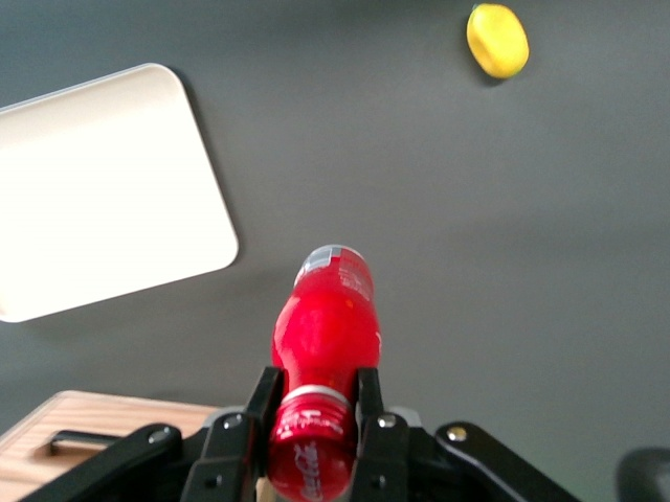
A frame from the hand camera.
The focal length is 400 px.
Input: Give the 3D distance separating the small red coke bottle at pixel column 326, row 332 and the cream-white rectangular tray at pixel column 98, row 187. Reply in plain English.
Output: 0.487m
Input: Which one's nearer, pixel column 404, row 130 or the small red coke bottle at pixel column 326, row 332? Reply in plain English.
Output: Pretty sure it's the small red coke bottle at pixel column 326, row 332.
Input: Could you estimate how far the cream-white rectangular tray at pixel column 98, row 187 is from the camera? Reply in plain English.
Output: About 0.514m from the camera.
